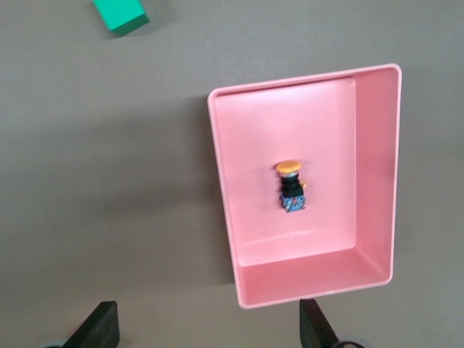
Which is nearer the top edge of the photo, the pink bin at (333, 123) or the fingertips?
the pink bin at (333, 123)
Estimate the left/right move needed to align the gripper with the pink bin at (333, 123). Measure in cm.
17.6 cm to the right
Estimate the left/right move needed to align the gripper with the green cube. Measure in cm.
11.6 cm to the left
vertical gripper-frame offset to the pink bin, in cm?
13.1 cm up
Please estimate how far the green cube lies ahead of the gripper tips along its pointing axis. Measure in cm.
24.3 cm
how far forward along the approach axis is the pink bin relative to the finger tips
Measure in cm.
33.4 cm
